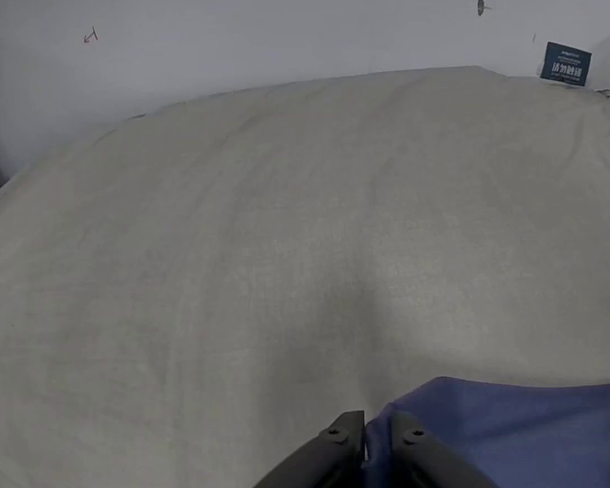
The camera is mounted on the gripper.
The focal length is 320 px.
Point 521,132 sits 39cm from the camera.
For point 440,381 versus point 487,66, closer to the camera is point 440,381.
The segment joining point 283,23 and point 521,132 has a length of 58cm.
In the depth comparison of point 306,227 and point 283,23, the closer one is point 306,227.
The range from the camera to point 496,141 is 37cm.
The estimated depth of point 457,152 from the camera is 36cm.
